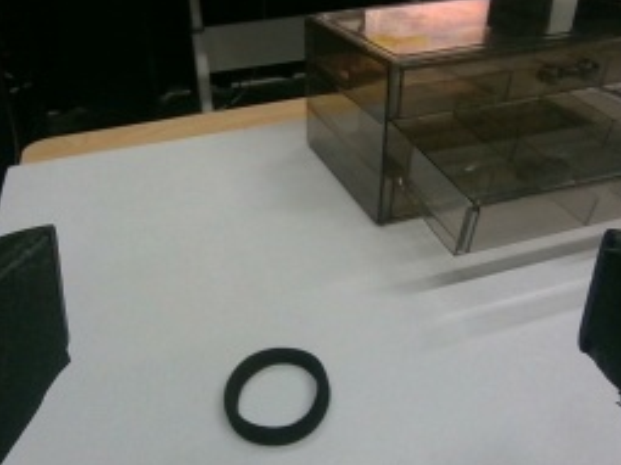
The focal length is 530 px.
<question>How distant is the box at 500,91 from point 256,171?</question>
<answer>Around 17.8 centimeters, point to point.</answer>
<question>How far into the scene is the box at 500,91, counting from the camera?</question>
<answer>I'd say 31.9 centimeters.</answer>
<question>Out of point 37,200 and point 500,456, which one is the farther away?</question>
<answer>Point 37,200, by depth.</answer>
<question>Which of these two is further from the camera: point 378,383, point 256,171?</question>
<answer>I'd go with point 256,171.</answer>
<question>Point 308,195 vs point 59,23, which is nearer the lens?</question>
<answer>Going with point 308,195.</answer>
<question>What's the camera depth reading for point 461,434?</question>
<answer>22.2 centimeters from the camera.</answer>
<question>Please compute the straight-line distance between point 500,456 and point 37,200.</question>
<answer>That's roughly 33.8 centimeters.</answer>
